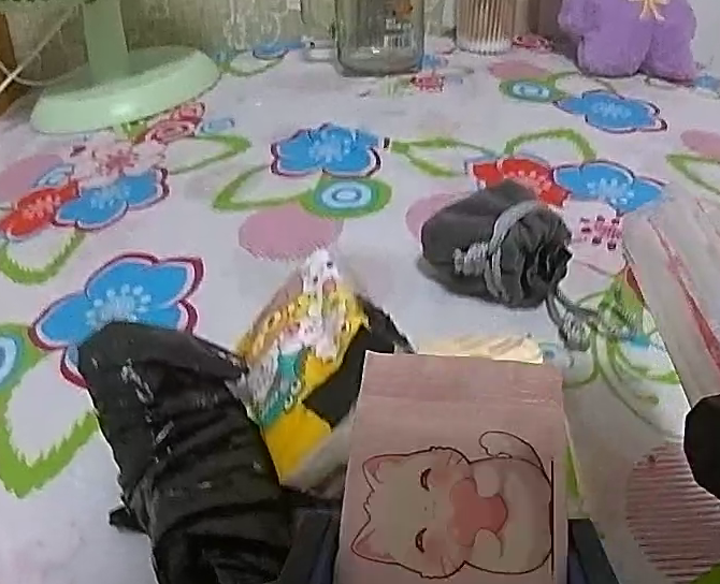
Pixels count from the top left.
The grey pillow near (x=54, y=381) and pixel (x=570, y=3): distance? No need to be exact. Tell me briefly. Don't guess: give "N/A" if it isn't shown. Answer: N/A
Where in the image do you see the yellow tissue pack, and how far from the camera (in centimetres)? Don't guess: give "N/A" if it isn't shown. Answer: (x=307, y=362), 20 centimetres
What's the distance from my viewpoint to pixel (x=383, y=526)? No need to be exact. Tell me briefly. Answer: The depth of pixel (x=383, y=526) is 11 centimetres.
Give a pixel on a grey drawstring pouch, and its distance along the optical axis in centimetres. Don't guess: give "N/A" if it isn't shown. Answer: (x=488, y=254), 26 centimetres
